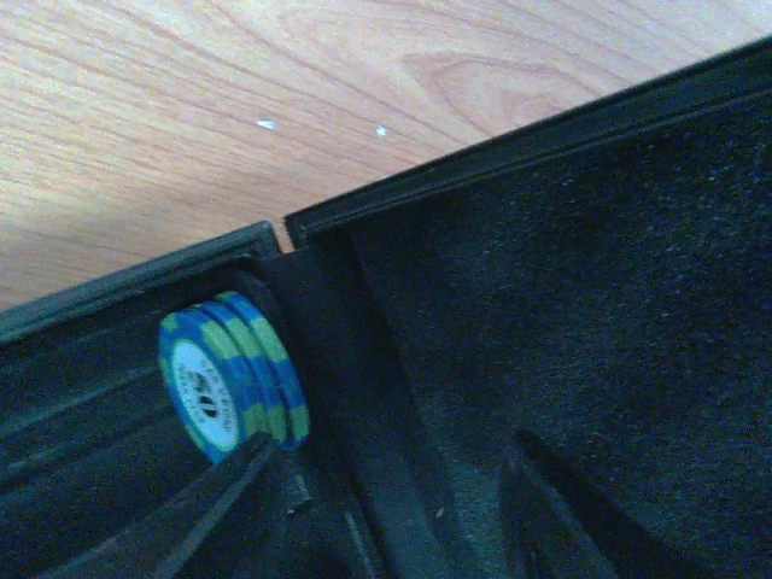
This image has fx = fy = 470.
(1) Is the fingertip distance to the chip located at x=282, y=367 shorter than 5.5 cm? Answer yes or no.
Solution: yes
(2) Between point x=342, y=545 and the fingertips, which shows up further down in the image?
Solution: point x=342, y=545
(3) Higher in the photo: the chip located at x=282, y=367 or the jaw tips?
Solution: the chip located at x=282, y=367
